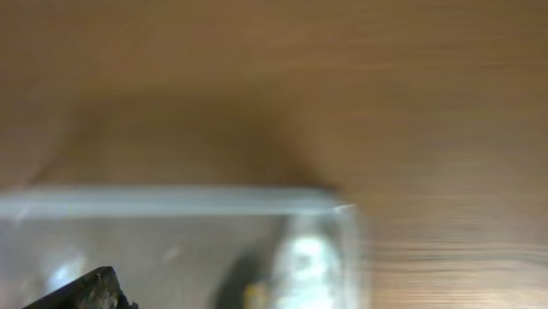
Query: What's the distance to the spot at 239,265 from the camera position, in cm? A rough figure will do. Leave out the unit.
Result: 38
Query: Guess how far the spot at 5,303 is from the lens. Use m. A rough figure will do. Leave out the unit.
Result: 0.42
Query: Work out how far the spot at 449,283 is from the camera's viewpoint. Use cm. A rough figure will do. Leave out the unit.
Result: 35
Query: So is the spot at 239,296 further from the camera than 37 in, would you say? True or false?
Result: false
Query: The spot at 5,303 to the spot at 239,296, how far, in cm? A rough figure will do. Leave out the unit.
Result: 22
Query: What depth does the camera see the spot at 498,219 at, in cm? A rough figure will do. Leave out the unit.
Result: 34
